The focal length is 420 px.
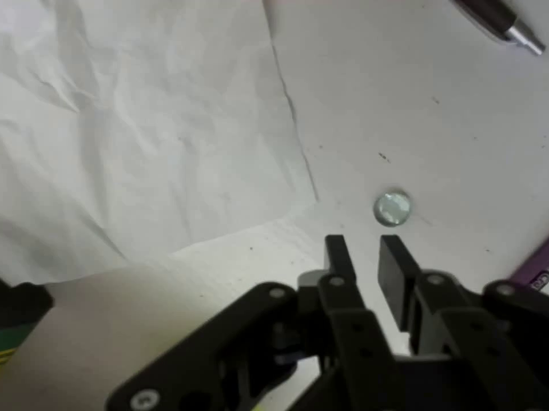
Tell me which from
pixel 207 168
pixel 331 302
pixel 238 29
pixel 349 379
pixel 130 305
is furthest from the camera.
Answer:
pixel 130 305

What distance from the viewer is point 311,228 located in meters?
0.232

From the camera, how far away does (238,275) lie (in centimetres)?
23.9

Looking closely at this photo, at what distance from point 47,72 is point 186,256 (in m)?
0.110

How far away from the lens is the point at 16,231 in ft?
0.698

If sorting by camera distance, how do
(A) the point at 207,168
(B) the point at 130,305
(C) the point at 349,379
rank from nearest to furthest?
1. (C) the point at 349,379
2. (A) the point at 207,168
3. (B) the point at 130,305

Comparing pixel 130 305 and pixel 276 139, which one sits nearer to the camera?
pixel 276 139

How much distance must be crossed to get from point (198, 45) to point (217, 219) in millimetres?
88

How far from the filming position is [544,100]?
0.214 meters

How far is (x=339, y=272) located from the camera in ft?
0.438

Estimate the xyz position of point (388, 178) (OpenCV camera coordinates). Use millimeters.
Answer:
(62, -15, 224)

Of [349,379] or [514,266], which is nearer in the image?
[349,379]

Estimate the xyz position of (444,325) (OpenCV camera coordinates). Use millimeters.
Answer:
(40, 29, 98)

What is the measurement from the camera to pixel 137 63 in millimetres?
199

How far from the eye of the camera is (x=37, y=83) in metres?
0.192

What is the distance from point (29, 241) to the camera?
0.708 feet

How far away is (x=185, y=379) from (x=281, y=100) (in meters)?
0.151

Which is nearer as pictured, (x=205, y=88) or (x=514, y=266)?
(x=205, y=88)

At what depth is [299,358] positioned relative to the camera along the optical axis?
123 mm

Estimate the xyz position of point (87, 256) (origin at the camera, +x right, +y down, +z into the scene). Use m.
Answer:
(-0.099, 0.027, 0.226)

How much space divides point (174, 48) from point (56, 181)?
3.42 inches

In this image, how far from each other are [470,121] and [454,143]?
0.014 meters

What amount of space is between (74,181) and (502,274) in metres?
0.244
